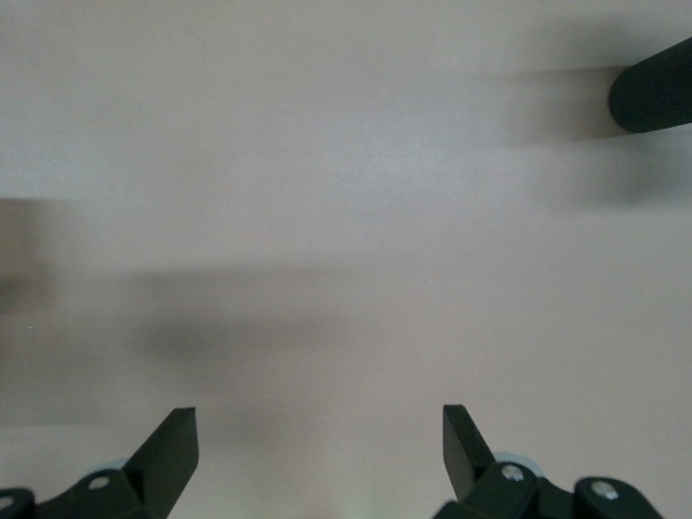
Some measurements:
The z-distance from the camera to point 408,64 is 22.9 in.
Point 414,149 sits 23.6 in from the camera.
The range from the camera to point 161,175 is 23.6 in.
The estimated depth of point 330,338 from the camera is 25.1 in.
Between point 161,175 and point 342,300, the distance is 12.5 in.
